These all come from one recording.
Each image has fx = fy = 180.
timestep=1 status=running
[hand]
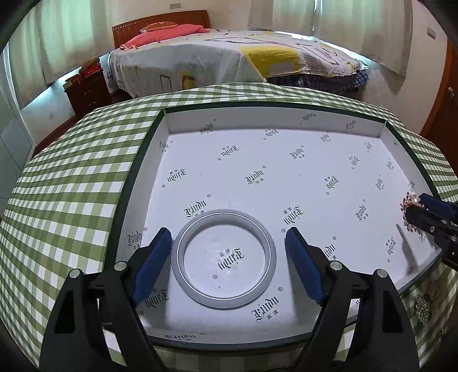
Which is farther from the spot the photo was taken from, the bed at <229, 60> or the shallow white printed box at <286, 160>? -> the bed
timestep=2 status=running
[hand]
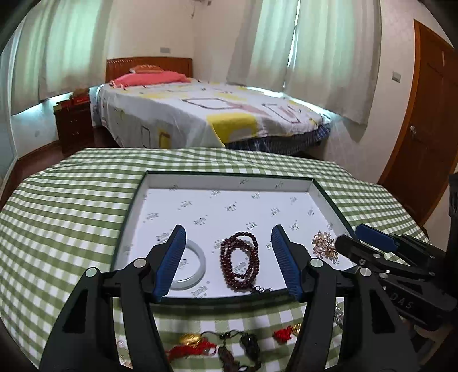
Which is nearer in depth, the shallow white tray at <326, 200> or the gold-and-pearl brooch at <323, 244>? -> the gold-and-pearl brooch
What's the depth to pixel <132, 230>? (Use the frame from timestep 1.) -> 0.111 m
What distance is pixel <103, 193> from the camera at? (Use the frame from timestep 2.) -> 0.267 m
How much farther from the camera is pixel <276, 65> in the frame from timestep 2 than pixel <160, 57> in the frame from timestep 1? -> 0.941 m
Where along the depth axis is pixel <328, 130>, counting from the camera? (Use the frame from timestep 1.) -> 0.205 m
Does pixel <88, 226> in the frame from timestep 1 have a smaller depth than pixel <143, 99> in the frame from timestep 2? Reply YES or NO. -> YES
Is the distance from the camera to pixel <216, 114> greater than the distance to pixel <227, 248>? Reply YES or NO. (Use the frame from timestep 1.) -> YES
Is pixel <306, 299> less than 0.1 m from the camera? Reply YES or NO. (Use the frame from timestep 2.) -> YES
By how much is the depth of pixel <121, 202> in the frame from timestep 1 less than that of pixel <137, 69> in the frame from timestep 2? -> 1.456 m
